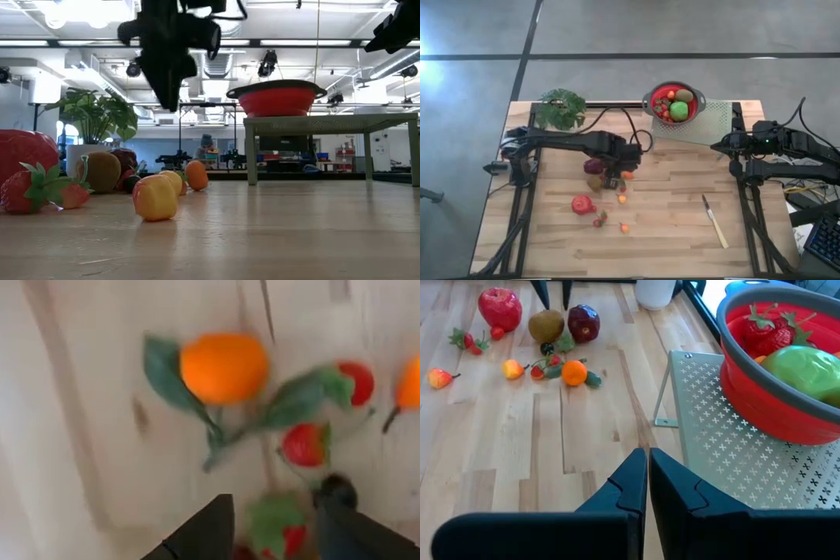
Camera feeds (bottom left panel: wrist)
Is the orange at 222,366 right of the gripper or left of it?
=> I'd say left.
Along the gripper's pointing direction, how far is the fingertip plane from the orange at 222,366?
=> The orange at 222,366: 8.5cm.
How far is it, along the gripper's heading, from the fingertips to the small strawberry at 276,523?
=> The small strawberry at 276,523 is 8.8cm ahead.
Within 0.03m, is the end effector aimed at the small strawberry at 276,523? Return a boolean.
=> false
